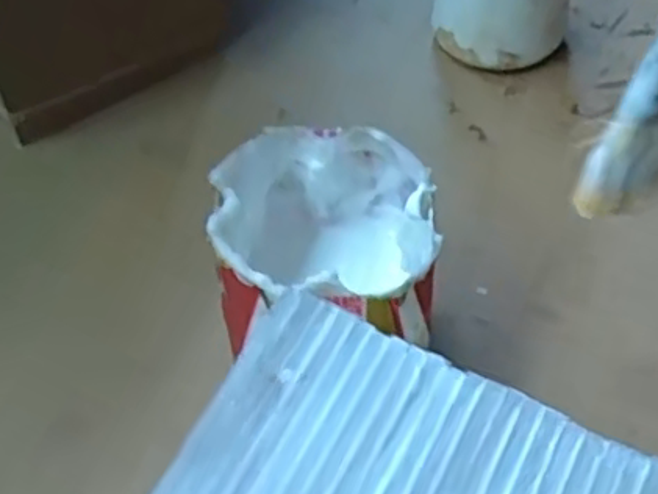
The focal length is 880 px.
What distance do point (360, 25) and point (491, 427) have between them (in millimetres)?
283

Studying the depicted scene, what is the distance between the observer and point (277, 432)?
0.675 ft

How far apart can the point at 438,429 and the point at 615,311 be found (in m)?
0.146

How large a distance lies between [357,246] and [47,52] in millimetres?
160

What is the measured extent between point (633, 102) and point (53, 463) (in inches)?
8.77

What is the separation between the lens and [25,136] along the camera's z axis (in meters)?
0.389

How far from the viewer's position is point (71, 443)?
0.305 m

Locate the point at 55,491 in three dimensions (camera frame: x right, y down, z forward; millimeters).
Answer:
(-92, 82, 295)

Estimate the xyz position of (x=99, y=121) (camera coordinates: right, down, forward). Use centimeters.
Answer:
(-10.3, -5.6, 39.3)

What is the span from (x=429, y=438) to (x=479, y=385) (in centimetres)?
1.8

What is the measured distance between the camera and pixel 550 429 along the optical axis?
8.01 inches

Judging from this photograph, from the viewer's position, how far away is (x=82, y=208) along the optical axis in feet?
1.222

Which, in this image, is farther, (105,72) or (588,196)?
(105,72)

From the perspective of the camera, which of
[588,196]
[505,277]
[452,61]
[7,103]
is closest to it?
[588,196]

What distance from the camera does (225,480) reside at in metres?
0.199

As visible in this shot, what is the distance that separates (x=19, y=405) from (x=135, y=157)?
0.409 ft

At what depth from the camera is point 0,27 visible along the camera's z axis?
34.8 centimetres

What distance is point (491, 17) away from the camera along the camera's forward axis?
1.267 feet

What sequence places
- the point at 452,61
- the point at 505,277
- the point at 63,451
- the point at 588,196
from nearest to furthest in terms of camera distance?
the point at 588,196, the point at 63,451, the point at 505,277, the point at 452,61

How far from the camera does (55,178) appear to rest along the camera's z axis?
0.380 metres

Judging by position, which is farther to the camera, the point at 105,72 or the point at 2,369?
the point at 105,72

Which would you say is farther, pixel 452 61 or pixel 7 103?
pixel 452 61

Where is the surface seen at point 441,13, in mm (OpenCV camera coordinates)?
(52, -107, 403)
